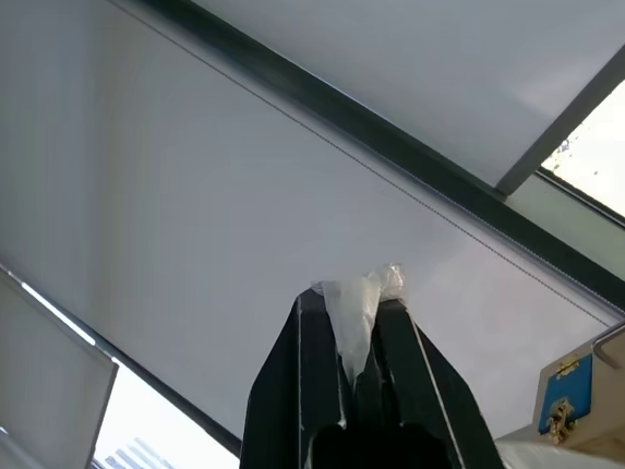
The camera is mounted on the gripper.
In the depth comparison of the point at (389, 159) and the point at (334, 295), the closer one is the point at (334, 295).
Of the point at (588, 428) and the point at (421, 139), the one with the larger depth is the point at (421, 139).
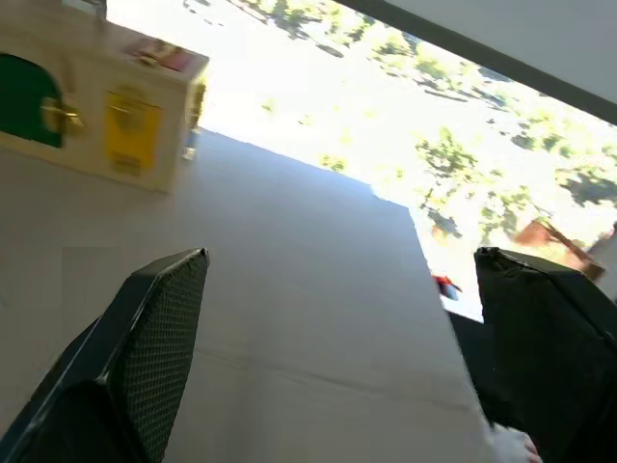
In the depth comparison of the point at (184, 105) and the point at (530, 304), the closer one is the point at (530, 304).
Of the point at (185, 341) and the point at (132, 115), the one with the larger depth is the point at (132, 115).
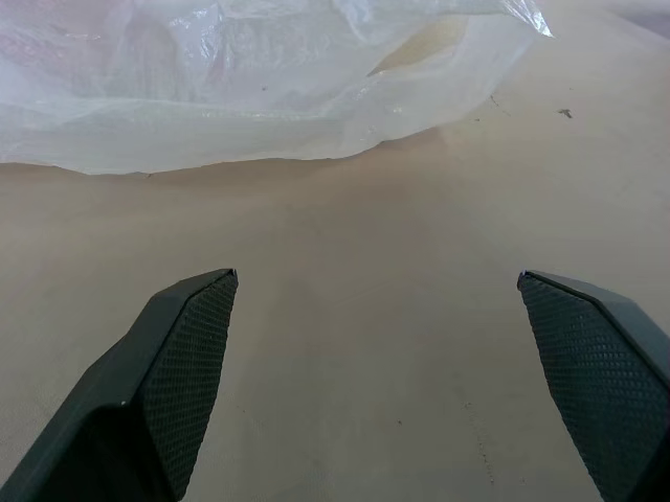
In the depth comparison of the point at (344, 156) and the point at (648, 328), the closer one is the point at (648, 328).
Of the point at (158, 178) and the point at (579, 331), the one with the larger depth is the point at (158, 178).
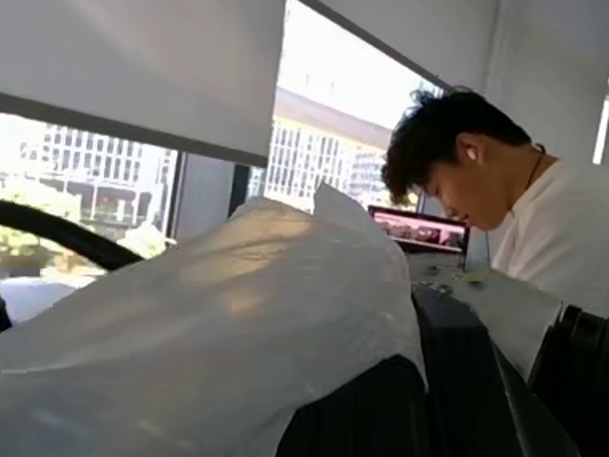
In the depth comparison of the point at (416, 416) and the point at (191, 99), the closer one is the point at (416, 416).
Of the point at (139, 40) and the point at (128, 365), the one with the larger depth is the point at (139, 40).
